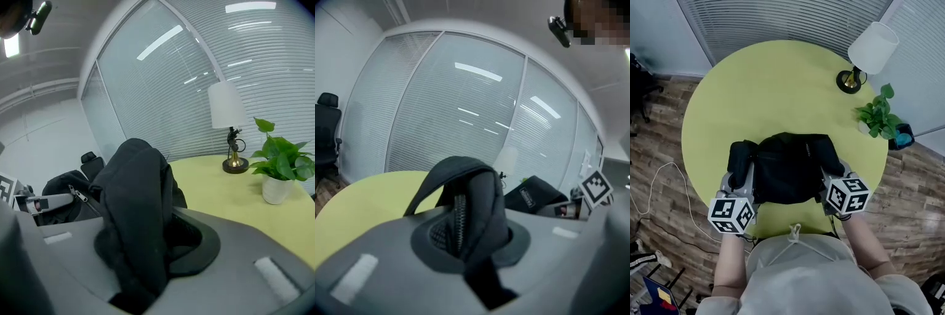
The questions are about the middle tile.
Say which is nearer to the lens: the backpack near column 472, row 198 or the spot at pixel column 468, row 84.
Looking at the backpack near column 472, row 198 and the spot at pixel column 468, row 84, the camera sits closer to the backpack near column 472, row 198.
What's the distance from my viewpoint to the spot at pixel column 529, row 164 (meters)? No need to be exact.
From where the picture was taken, the spot at pixel column 529, row 164 is about 0.93 m away.
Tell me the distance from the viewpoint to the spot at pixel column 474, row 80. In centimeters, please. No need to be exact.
The spot at pixel column 474, row 80 appears at a camera distance of 75 cm.
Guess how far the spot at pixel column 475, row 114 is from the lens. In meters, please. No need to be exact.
The camera is separated from the spot at pixel column 475, row 114 by 0.79 m.
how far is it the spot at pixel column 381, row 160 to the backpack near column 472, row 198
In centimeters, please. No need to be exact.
As the crow flies, the spot at pixel column 381, row 160 to the backpack near column 472, row 198 is 115 cm.
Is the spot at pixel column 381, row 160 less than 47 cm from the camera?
No.
